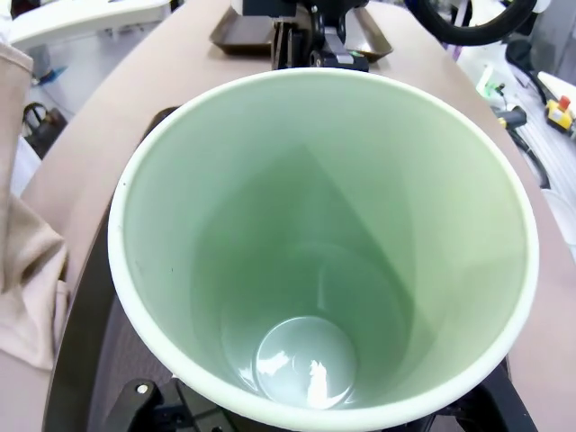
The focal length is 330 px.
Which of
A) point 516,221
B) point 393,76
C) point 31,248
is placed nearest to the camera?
point 516,221

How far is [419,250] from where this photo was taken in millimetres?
120

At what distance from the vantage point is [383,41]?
467 millimetres

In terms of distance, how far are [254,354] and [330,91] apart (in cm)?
13.6

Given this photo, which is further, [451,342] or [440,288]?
[440,288]

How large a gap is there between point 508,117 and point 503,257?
0.741 meters

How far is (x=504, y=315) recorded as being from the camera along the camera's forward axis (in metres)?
0.064

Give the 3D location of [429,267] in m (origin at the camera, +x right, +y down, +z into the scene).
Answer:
(0.054, 0.018, 0.116)

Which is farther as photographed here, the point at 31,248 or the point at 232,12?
the point at 232,12

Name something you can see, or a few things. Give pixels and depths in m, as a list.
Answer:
- beige cloth (28, 269): 0.214 m

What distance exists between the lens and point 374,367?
0.147m

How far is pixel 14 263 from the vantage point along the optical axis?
21.6 cm

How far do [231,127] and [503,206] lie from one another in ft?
0.302

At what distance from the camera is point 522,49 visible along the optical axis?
1.595 m

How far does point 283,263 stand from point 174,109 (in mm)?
230

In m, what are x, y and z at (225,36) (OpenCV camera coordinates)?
(-0.108, -0.317, 0.493)

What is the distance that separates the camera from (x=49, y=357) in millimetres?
173

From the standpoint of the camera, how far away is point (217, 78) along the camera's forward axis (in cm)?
40.6
